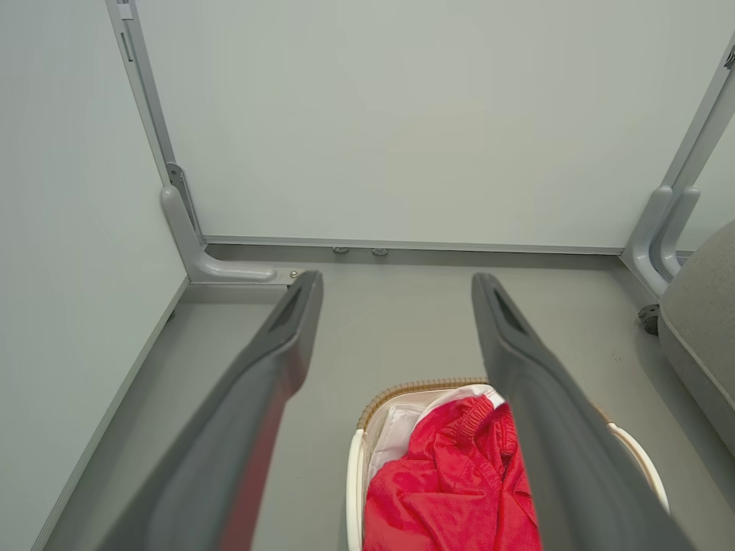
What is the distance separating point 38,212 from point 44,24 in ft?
0.633

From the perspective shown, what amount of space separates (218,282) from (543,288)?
692mm

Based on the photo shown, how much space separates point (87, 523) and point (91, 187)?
418mm

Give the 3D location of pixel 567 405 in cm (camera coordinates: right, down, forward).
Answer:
(3.7, 2.4, 6.6)

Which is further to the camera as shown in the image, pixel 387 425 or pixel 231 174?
pixel 231 174

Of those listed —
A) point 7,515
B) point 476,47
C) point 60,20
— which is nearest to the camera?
point 7,515

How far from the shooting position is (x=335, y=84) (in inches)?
24.76

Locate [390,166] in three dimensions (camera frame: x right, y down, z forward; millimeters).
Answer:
(44, -207, 713)

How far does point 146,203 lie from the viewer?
57.6cm

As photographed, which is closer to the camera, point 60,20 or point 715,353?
point 60,20

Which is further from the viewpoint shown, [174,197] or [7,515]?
[174,197]

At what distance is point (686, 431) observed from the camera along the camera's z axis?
55.0 cm

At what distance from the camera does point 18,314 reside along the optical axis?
35.6 centimetres

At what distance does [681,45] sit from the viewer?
580mm

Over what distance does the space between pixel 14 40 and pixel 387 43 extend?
0.463 meters

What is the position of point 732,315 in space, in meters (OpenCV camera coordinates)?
(0.508, 0.055, 0.471)

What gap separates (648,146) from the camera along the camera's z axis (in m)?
0.685

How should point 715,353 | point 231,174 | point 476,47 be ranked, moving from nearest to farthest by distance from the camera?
1. point 715,353
2. point 476,47
3. point 231,174

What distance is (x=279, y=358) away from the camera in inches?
3.22

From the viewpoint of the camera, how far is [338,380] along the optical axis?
629mm

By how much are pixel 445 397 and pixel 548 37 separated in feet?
1.912

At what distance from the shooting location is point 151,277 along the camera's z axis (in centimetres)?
59.0

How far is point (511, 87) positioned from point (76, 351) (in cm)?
73.9
